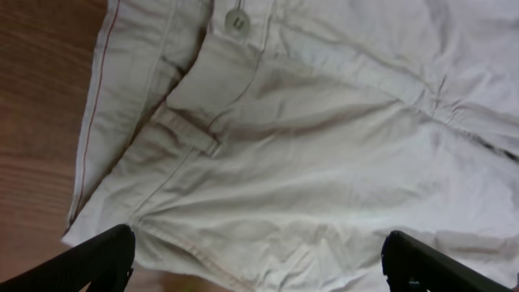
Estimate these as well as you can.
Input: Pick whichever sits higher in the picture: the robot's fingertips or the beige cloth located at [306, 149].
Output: the beige cloth located at [306, 149]
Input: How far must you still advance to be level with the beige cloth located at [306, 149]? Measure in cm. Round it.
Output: 14 centimeters
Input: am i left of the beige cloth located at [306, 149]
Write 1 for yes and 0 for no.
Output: 1
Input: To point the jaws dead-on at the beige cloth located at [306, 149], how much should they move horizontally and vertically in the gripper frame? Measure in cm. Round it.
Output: right by 4 centimeters; down by 4 centimeters
